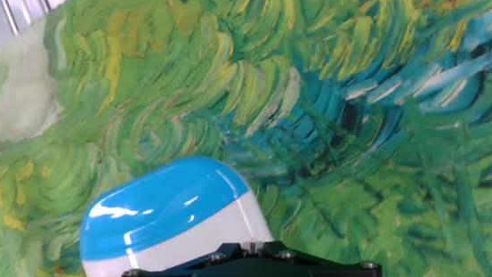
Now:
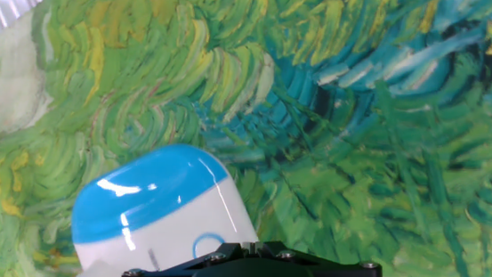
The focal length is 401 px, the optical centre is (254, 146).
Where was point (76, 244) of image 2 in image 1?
[84, 261]
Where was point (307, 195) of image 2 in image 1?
[332, 212]
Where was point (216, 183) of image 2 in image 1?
[236, 197]
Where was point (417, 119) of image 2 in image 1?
[447, 137]
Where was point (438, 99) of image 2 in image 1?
[467, 117]
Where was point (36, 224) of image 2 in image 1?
[39, 239]
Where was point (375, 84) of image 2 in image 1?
[404, 100]
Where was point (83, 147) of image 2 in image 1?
[94, 158]
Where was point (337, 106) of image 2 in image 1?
[365, 121]
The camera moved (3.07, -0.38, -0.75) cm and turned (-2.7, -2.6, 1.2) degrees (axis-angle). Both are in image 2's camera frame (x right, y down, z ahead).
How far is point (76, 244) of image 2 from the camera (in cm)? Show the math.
Match in image 1: (84, 261)
Lens distortion: small
With the camera's turn undone = (84, 261) rotated by (2.7, 2.6, -1.2) degrees = (109, 242)
Shift in x = 109 - 76 = 33 px
Pixels from centre = 109 - 254 = -145 px
Depth = (focal length * move right - pixels from centre * move ahead) / shift = (401 * 3.07 - (-145) * (-0.75)) / 33 = (1231.07 - 108.75) / 33 = 1122.32 / 33 = 34.0 cm
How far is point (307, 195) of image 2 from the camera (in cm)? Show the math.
Match in image 1: (332, 212)
Lens distortion: small
With the camera's turn undone = (332, 212) rotated by (2.7, 2.6, -1.2) degrees = (352, 191)
Shift in x = 352 - 307 = 45 px
Pixels from centre = 352 - 254 = 98 px
Depth = (focal length * move right - pixels from centre * move ahead) / shift = (401 * 3.07 - 98 * (-0.75)) / 45 = (1231.07 - (-73.5)) / 45 = 1304.57 / 45 = 29.0 cm
